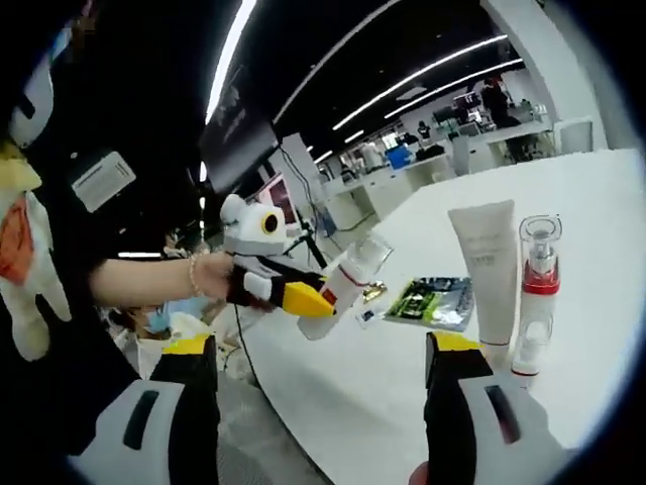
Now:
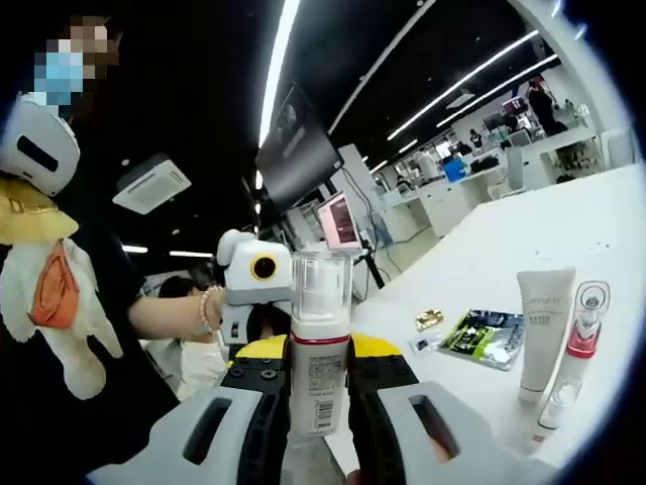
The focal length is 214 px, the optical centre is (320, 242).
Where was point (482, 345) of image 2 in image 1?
[431, 309]
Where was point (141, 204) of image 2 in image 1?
[89, 200]
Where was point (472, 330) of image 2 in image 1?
[419, 297]
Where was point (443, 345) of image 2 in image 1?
[390, 313]
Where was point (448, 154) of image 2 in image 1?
[395, 144]
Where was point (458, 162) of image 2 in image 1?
[403, 150]
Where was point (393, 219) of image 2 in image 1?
[336, 208]
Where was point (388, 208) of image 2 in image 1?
[331, 197]
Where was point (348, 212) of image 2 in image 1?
[287, 194]
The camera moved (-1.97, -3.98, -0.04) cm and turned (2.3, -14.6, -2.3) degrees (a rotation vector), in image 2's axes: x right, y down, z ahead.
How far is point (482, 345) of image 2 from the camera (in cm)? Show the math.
Match in image 1: (431, 309)
Lens distortion: too large to triangulate
Depth by eye ≈ 24.8 cm
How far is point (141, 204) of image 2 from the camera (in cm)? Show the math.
Match in image 1: (89, 200)
Lens distortion: too large to triangulate
Depth by eye ≈ 213.9 cm
